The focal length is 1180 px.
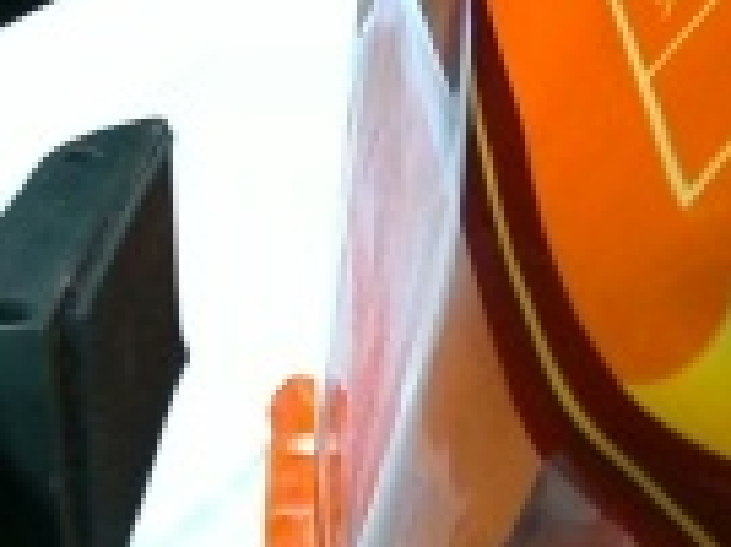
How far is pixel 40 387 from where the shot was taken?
2.92 inches

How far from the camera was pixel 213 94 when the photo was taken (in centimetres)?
40.9

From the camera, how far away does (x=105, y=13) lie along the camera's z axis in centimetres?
47.4

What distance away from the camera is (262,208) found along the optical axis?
0.352 m

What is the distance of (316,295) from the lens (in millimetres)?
318

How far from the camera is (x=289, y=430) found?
0.901 ft

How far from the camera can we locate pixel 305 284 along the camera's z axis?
32.3 cm
